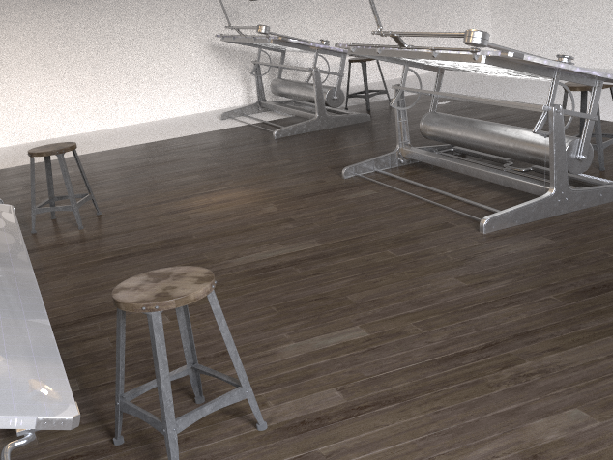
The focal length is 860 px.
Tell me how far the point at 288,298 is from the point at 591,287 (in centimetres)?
128

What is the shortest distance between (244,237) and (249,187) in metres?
1.22

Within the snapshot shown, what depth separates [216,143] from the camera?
7946 millimetres

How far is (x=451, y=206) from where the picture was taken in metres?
4.94

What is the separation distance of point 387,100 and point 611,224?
5.25 metres

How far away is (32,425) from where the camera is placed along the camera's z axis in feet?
5.11

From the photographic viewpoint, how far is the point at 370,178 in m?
5.84

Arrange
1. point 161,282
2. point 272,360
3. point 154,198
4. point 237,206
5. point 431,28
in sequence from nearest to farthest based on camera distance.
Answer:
1. point 161,282
2. point 272,360
3. point 237,206
4. point 154,198
5. point 431,28

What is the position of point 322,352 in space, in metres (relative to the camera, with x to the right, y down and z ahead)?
(0.06, 0.46, 3.23)

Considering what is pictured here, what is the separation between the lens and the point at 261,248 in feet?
15.0

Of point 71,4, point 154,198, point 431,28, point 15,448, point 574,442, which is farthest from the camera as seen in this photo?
point 431,28

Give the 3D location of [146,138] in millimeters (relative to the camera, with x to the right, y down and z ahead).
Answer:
(-1645, -940, 8767)

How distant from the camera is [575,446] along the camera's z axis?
243cm

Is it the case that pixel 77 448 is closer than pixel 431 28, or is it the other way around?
pixel 77 448

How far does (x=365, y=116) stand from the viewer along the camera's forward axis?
8089 mm

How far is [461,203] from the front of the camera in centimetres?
497

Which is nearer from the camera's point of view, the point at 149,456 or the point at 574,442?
the point at 574,442

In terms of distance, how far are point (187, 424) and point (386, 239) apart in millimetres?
2162

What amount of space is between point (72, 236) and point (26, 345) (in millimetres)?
3523

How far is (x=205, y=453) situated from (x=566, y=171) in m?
2.68

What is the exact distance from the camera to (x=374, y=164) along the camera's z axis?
19.7ft

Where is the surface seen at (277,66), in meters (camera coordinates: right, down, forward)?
(-0.32, -1.82, 9.43)
